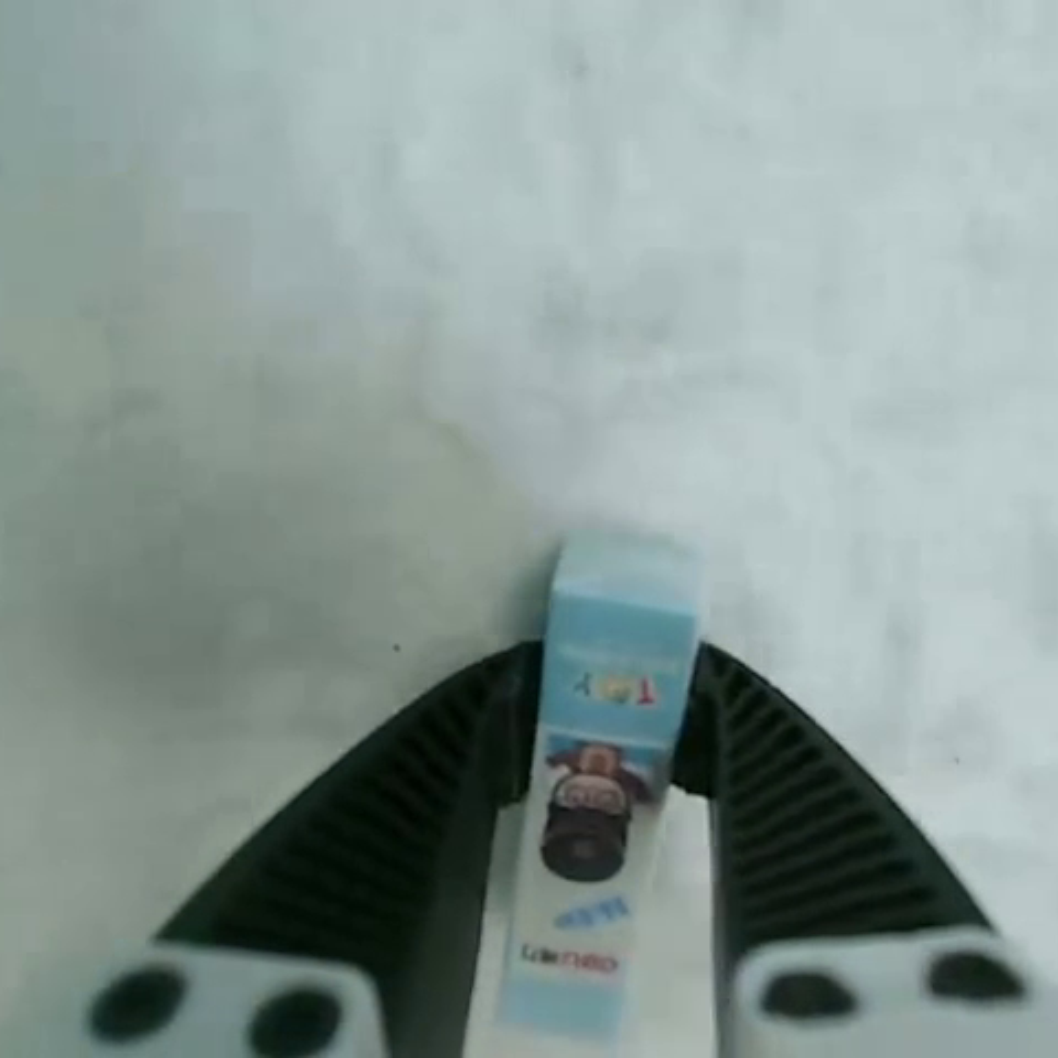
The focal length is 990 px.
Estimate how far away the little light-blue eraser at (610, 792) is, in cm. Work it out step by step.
Real span ≈ 1.7 cm
Edges: (533, 782), (662, 800)
Span in the image = sqrt((662 - 533)^2 + (800 - 782)^2) = 130 px
Distance = focal length * real span / span in the image = 990 * 1.7 / 130 = 12.9 cm
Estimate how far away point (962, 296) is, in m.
0.13
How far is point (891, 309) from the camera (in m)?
0.13
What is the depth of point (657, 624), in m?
0.12
